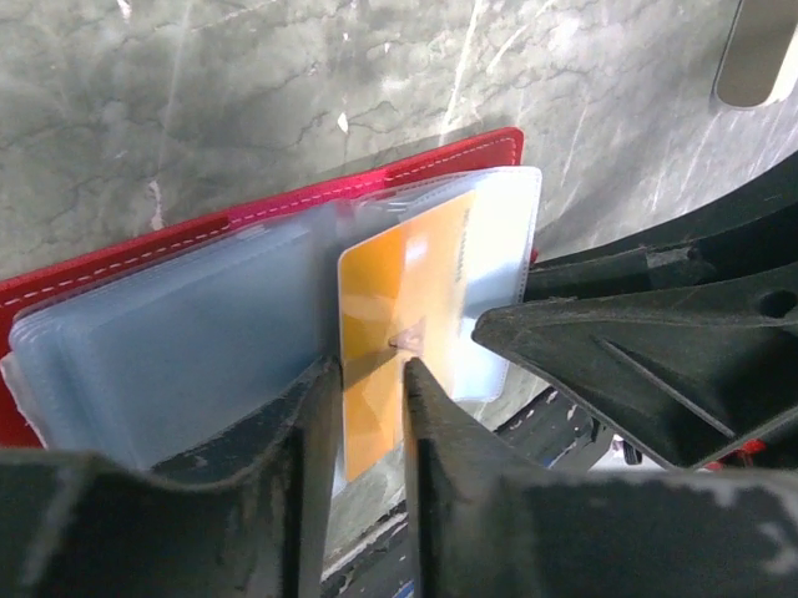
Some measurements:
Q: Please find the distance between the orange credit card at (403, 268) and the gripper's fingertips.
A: approx. 2.8 cm
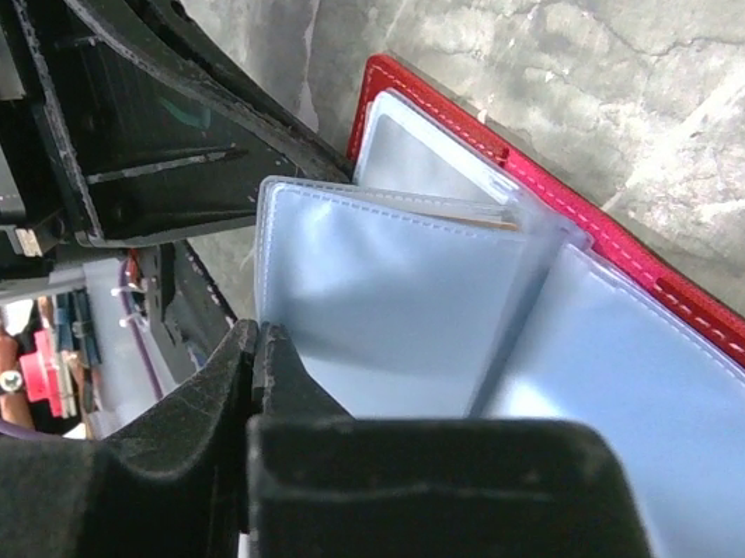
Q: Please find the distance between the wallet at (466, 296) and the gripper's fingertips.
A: approx. 5.0 cm
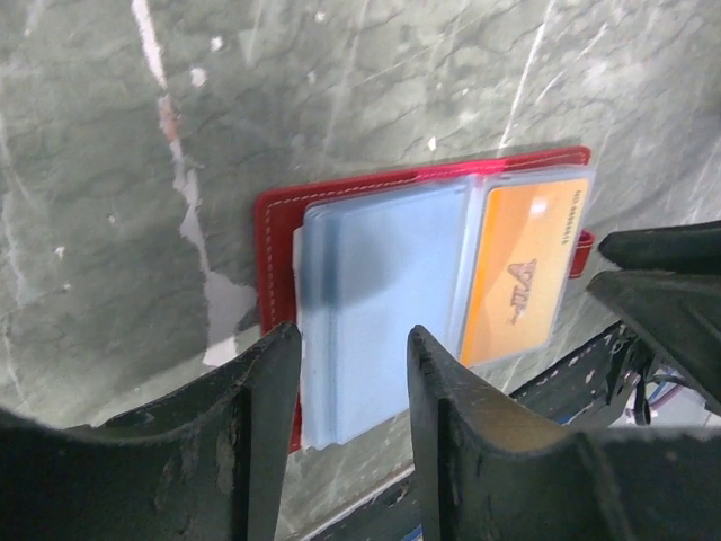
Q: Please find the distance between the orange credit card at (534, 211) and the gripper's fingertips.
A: approx. 9.7 cm
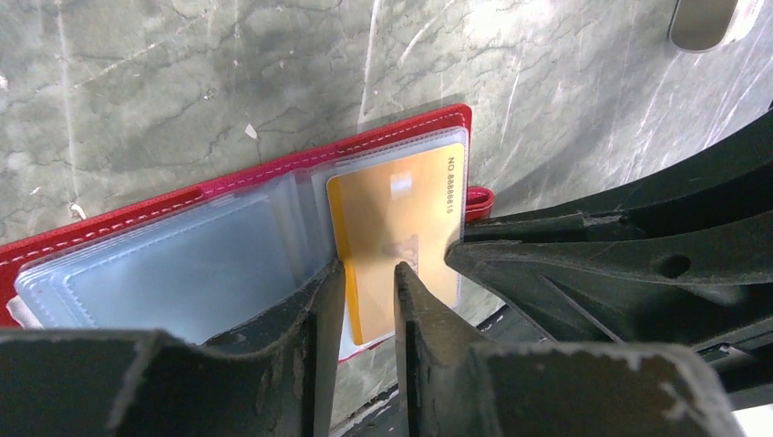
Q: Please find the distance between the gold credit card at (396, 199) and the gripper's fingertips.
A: approx. 2.7 cm
